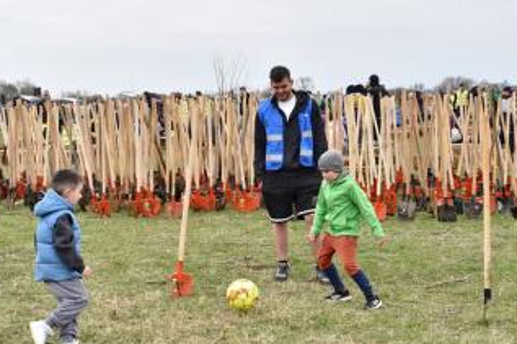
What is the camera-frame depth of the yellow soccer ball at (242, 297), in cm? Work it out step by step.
Opposite edges: (225, 295), (259, 295)
Physical size parallel to the image plane ≈ 26.4 cm
Size in pixels = 259 − 225 = 34 px
Focal length ≈ 840 px
Depth = focal length × physical size ÷ size in pixels = 840 × 26.4 ÷ 34 = 652.2 cm
